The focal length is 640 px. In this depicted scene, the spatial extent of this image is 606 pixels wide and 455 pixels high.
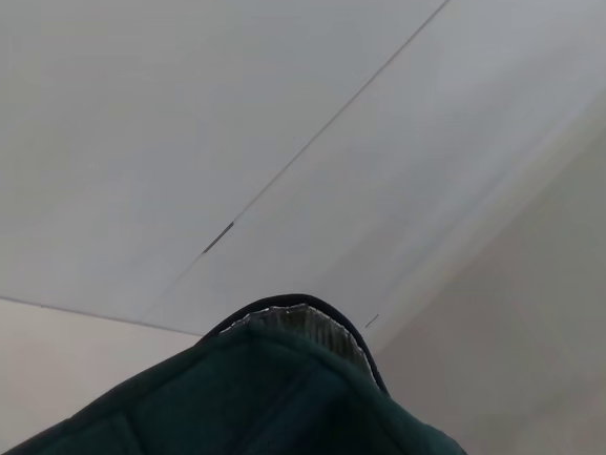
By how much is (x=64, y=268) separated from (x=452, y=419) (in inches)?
54.64

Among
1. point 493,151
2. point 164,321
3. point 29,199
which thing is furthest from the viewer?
point 493,151

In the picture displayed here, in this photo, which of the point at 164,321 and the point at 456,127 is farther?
the point at 456,127

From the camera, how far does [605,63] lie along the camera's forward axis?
1183 millimetres

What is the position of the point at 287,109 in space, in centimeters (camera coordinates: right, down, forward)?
(-1.4, -10.7, 58.0)

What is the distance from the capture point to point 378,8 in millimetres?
566

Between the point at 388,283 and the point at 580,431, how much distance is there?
76.1 cm

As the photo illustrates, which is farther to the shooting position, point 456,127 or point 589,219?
point 589,219

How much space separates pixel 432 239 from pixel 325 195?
1.731ft

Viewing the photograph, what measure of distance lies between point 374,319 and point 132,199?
943 millimetres

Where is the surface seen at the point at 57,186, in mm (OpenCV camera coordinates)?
(-173, -29, 455)

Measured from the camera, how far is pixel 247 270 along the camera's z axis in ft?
2.51

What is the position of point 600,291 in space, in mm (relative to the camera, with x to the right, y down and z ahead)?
(763, 165, 1658)

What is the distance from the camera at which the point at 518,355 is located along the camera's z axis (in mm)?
1679

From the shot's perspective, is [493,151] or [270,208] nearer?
[270,208]

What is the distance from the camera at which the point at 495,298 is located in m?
1.72

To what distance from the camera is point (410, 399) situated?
1.73 m

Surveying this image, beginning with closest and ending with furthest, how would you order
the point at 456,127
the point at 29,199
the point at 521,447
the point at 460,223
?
the point at 29,199 < the point at 456,127 < the point at 460,223 < the point at 521,447

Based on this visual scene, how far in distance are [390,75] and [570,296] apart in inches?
48.28

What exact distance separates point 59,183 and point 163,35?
0.13 m

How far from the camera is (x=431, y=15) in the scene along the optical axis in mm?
630

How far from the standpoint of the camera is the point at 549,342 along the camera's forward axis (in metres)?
1.67

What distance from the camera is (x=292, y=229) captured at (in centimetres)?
76.6
